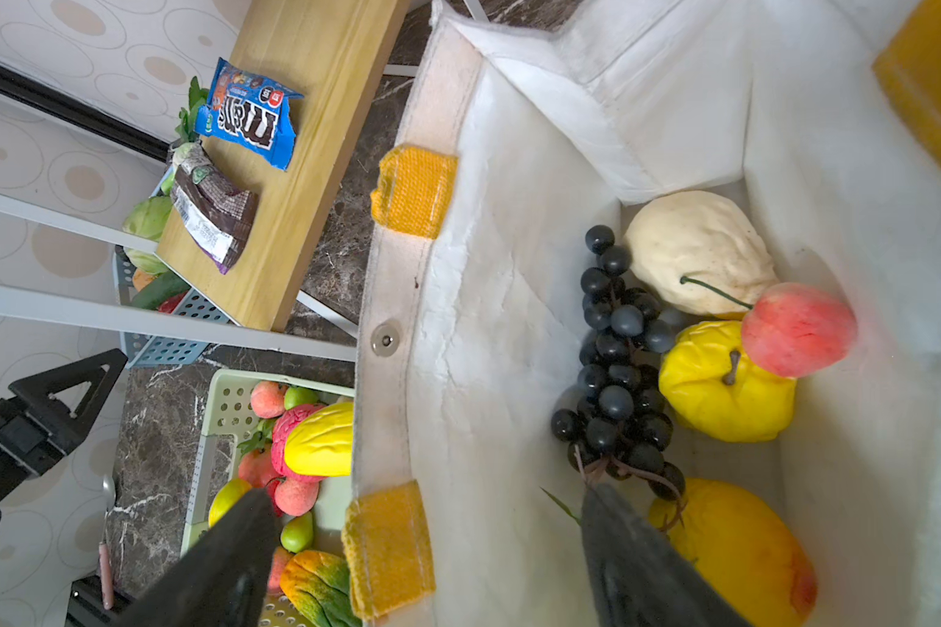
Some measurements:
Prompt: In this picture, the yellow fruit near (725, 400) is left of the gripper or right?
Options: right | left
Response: right

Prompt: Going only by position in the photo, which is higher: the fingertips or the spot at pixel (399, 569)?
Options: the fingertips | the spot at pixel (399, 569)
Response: the fingertips

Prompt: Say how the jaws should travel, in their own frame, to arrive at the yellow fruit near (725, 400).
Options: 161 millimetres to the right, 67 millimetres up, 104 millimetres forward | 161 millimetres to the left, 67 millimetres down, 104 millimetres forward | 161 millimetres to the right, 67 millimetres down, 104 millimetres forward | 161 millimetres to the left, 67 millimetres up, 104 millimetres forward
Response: 161 millimetres to the right, 67 millimetres down, 104 millimetres forward

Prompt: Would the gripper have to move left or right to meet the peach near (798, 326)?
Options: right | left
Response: right

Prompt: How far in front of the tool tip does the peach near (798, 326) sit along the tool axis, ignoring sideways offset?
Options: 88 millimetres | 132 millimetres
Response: 88 millimetres

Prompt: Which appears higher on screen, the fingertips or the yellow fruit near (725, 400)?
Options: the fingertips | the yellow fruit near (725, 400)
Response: the yellow fruit near (725, 400)

